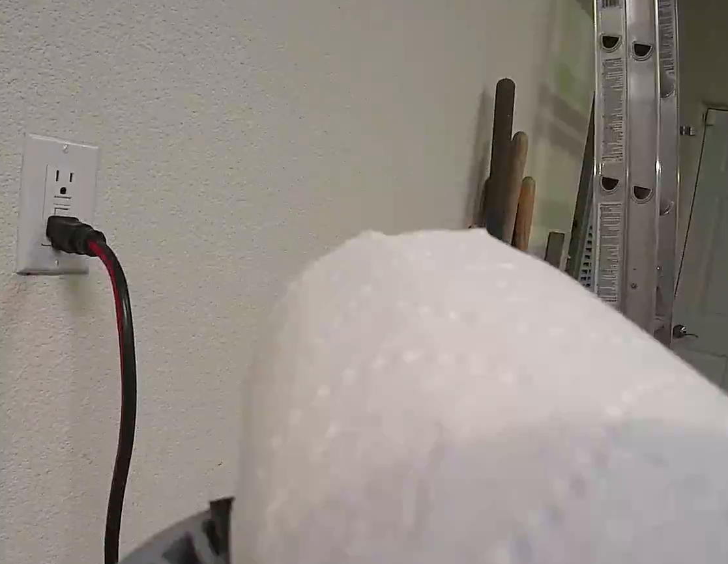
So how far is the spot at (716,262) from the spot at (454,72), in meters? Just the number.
2.89
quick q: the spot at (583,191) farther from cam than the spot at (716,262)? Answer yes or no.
No.
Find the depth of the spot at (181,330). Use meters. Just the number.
0.65
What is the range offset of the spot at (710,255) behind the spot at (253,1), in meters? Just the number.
2.74
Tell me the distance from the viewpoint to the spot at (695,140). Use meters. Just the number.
3.41
